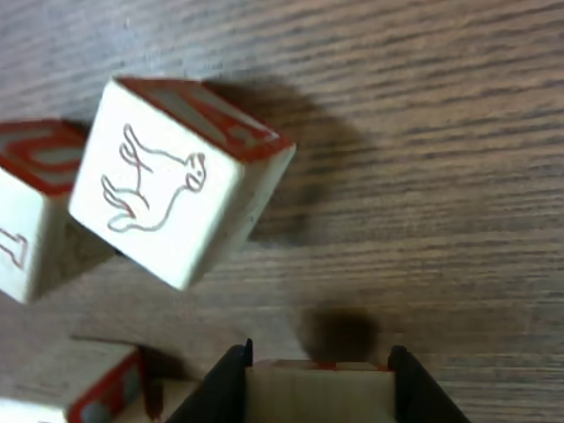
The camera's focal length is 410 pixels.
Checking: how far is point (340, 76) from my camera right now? 90 millimeters, roughly.
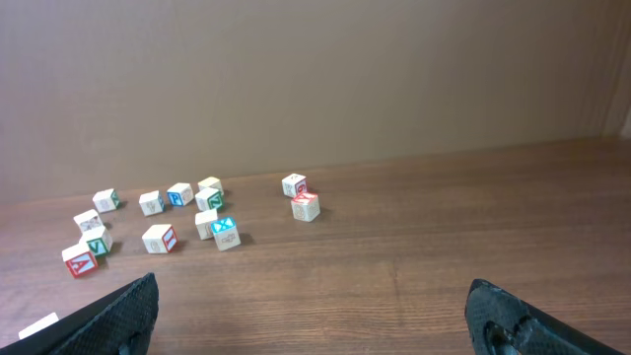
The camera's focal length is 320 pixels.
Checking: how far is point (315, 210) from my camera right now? 471 millimeters, roughly.
